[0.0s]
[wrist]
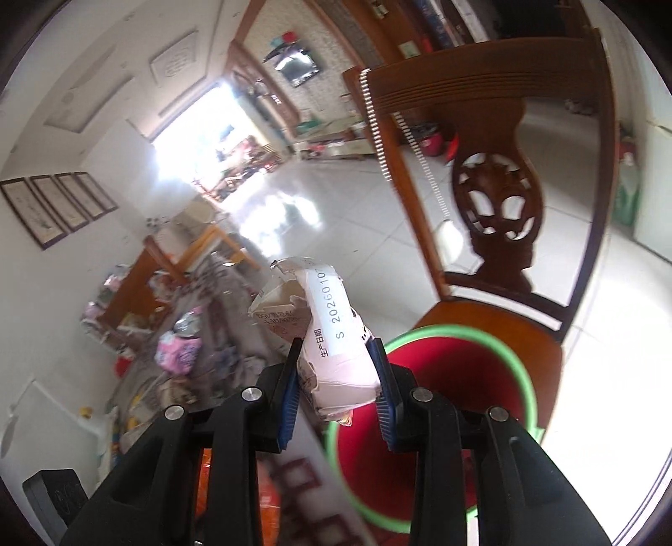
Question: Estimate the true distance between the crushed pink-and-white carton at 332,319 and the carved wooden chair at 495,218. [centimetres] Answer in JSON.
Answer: {"result_cm": 39.2}

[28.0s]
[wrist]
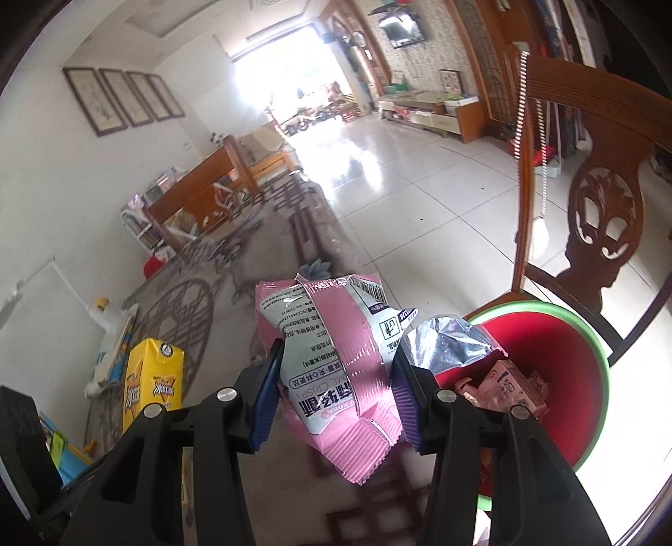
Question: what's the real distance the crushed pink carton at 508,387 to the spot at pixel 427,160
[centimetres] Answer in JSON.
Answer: {"result_cm": 214.7}

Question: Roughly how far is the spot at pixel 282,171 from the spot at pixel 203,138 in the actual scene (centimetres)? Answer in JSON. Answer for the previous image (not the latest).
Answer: {"result_cm": 186.5}

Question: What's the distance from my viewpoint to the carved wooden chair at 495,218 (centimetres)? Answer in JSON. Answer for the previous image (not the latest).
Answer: {"result_cm": 35.7}

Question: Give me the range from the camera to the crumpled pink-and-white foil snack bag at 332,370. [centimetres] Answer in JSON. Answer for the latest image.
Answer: {"result_cm": 9.2}

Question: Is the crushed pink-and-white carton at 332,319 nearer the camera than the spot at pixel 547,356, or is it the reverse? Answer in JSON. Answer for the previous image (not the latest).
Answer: {"result": "crushed pink-and-white carton at 332,319"}

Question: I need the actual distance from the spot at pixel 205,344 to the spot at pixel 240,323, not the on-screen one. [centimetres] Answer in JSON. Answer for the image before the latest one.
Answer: {"result_cm": 10.1}

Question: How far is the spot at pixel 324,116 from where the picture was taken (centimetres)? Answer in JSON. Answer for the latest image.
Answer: {"result_cm": 428.2}

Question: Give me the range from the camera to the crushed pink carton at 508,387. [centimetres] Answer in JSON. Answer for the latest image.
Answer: {"result_cm": 29.4}

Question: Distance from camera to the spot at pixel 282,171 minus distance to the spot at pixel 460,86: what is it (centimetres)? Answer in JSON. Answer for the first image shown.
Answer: {"result_cm": 375.3}

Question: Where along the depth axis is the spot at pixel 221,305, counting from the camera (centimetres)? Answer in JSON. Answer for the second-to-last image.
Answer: {"result_cm": 49.9}

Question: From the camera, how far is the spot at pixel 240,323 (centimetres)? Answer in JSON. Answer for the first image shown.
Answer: {"result_cm": 42.4}

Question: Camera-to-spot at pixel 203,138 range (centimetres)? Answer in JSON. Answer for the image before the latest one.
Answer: {"result_cm": 387.0}

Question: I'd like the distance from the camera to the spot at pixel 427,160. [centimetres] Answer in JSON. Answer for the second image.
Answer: {"result_cm": 197.2}

